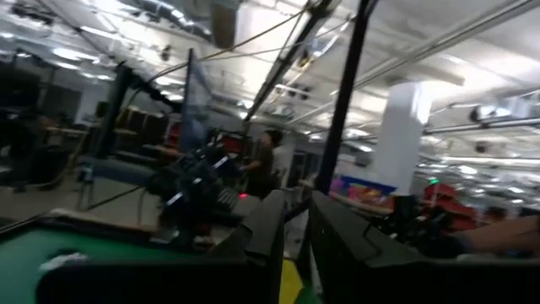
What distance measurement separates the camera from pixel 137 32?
4.430 m

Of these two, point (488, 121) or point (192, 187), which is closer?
point (192, 187)

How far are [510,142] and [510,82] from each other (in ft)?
4.975

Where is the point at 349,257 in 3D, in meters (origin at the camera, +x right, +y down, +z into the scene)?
(0.018, 0.024, 0.065)

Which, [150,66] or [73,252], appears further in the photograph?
[150,66]

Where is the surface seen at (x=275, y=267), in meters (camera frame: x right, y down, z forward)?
(0.001, 0.028, 0.067)

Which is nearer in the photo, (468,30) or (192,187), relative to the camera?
(192,187)

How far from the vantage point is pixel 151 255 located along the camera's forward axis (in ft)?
2.223

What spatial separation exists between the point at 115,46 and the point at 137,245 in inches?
193.24

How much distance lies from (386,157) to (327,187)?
118.14 inches

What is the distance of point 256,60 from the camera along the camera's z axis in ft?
13.747

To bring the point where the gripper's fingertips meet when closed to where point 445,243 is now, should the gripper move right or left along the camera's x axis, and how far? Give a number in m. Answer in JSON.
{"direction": "right", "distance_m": 0.444}

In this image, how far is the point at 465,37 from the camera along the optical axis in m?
2.367

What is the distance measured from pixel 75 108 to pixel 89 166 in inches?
178.31

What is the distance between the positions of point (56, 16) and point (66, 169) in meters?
2.431

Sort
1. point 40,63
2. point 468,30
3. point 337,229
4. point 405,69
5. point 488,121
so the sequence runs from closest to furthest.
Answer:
point 337,229 → point 468,30 → point 405,69 → point 488,121 → point 40,63

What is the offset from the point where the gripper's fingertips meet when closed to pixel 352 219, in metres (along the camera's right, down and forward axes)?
(0.013, 0.000, -0.030)

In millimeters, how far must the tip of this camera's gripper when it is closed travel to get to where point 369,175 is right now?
3230

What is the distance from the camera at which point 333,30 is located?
10.506 feet

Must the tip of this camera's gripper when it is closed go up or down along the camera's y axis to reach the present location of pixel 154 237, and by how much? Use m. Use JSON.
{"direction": "down", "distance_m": 0.212}

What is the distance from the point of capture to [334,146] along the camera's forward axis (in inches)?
32.07

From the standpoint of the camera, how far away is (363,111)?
4.734 m

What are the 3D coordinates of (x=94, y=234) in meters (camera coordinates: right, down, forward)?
(-0.466, 0.209, 0.711)

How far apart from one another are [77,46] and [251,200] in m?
4.749

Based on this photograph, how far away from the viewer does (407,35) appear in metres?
2.804

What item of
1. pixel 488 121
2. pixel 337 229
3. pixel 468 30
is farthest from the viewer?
pixel 488 121

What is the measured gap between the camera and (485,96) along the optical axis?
3.674m
